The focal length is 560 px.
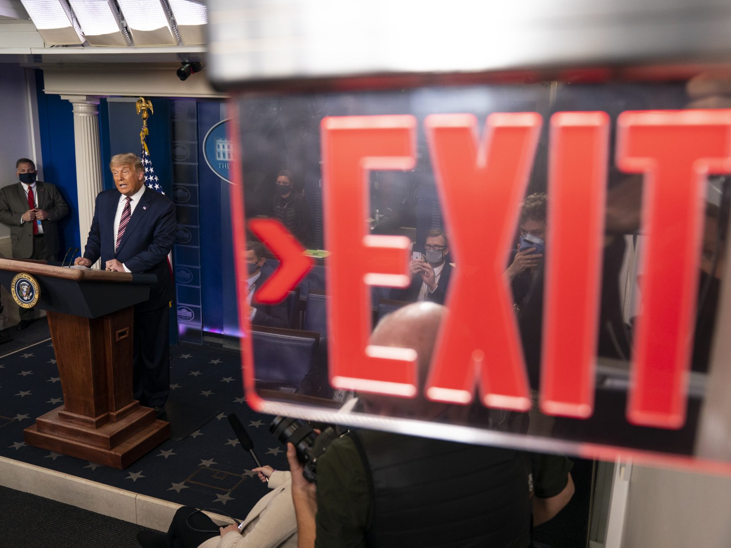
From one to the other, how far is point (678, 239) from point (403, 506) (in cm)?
77

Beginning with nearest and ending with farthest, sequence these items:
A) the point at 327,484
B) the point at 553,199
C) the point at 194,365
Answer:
the point at 553,199 → the point at 327,484 → the point at 194,365

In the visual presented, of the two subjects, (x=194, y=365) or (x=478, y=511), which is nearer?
(x=478, y=511)

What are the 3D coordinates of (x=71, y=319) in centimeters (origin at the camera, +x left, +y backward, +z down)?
(161, -314, 25)

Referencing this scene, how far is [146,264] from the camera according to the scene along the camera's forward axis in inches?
139

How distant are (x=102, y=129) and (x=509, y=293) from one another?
18.3 ft

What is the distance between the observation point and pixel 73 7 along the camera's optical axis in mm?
3814

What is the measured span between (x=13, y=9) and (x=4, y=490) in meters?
3.40

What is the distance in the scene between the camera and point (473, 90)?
0.60 m

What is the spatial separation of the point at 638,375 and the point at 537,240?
0.59 ft

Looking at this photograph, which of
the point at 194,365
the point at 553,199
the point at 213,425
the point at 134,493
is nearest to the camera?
the point at 553,199

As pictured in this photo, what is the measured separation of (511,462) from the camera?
1.17m

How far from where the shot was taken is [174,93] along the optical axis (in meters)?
4.31

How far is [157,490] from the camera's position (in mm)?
3005

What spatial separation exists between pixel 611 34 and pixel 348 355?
0.45 meters

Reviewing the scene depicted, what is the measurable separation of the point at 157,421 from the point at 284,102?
3349mm

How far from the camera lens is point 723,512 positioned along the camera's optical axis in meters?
0.70

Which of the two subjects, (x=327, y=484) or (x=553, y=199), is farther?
(x=327, y=484)

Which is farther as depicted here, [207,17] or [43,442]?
[43,442]

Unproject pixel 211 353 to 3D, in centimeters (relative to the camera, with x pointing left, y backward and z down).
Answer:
(141, -521, 73)

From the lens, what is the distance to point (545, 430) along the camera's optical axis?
2.10ft

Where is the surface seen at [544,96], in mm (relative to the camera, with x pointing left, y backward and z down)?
(-190, -593, -187)

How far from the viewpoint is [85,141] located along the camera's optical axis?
4.83 m
